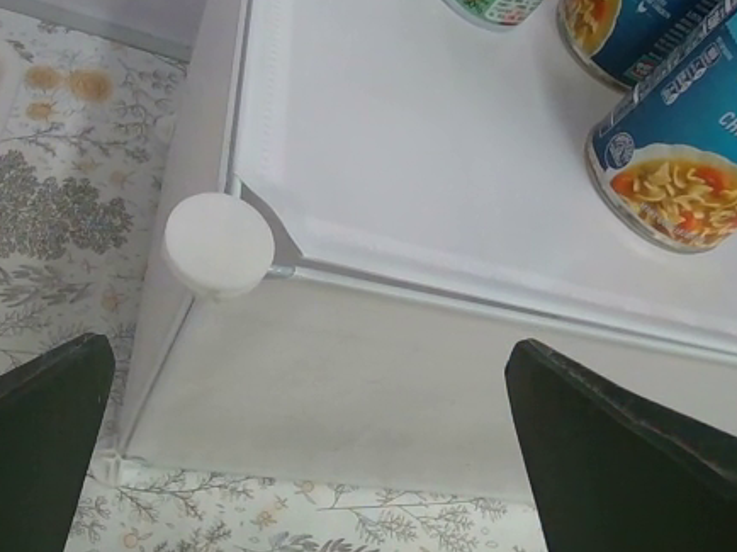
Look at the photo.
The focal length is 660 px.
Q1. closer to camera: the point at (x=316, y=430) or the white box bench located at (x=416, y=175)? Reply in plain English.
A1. the white box bench located at (x=416, y=175)

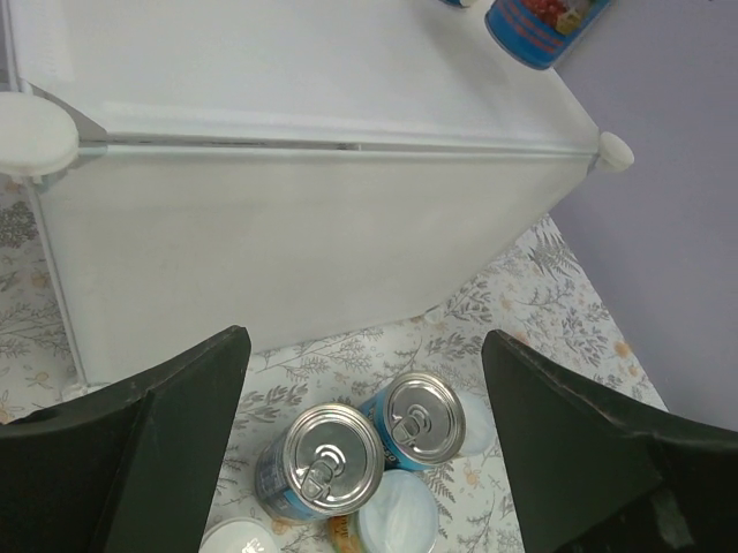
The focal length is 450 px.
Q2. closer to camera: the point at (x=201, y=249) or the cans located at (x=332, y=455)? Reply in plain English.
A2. the point at (x=201, y=249)

